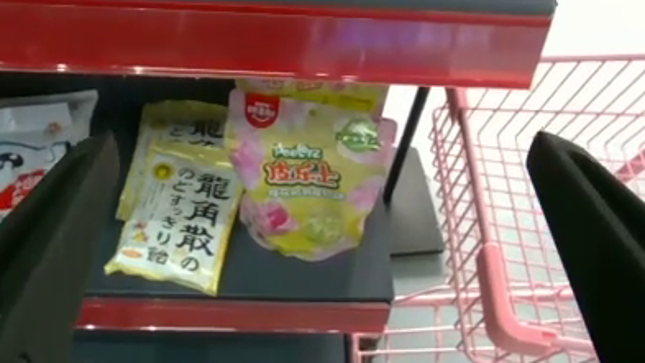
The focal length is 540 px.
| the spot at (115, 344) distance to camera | 37.6 inches |
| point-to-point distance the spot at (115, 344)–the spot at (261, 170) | 23.0 inches |
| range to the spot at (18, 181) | 24.4 inches |
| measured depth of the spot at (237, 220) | 26.4 inches |
